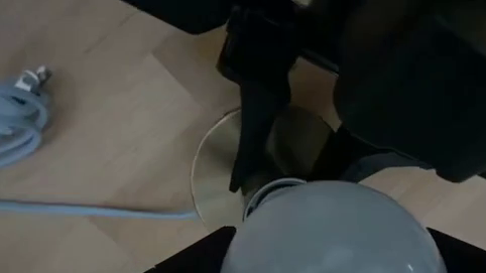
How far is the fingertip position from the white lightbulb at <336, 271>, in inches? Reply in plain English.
1.4 in from the fingertips.
